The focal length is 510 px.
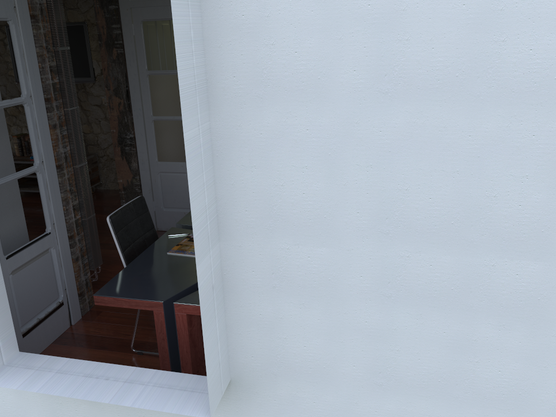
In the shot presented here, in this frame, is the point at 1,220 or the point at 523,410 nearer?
the point at 523,410

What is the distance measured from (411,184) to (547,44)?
1.73 ft

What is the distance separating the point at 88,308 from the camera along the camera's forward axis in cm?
382

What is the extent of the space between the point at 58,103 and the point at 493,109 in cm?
285

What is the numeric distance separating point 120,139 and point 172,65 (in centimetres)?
96

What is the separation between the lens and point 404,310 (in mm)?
1702

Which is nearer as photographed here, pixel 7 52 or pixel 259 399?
pixel 259 399

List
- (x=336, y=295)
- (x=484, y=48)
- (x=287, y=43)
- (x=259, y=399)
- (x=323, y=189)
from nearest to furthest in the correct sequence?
(x=484, y=48) < (x=287, y=43) < (x=323, y=189) < (x=336, y=295) < (x=259, y=399)

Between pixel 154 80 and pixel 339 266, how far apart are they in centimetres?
359

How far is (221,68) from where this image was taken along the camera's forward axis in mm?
1568

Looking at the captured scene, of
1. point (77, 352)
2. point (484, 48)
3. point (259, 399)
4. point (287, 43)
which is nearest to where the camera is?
point (484, 48)

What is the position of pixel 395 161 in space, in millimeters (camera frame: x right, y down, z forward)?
(358, -144, 1537)

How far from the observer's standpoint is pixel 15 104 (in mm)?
3000

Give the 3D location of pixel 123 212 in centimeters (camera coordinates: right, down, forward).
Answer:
(-96, 2, 319)

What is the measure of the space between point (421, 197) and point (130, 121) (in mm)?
3942

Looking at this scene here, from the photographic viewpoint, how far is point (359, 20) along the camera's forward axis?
142 cm

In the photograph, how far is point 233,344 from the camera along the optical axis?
192 centimetres

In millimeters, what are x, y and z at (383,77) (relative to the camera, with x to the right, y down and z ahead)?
(308, -382, 1461)

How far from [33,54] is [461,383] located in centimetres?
294

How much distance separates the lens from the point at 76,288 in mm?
3684

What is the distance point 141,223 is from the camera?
3344mm

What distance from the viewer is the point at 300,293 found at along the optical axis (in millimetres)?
1775

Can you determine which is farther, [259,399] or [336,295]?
[259,399]
